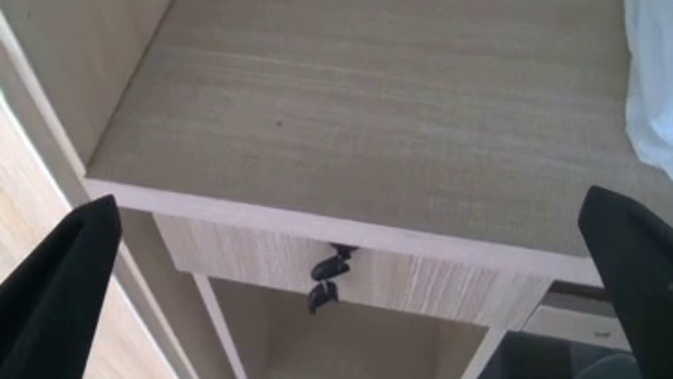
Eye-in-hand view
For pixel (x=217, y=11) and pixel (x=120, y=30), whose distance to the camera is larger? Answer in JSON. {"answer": "pixel (x=217, y=11)"}
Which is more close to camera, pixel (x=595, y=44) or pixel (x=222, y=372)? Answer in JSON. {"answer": "pixel (x=595, y=44)"}
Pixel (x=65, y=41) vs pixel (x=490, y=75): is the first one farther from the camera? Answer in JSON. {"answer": false}
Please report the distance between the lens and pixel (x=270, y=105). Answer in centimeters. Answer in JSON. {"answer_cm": 39.0}
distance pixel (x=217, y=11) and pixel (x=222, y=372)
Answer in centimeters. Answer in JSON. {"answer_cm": 48.3}
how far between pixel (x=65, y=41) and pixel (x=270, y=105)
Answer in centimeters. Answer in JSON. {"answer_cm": 12.9}
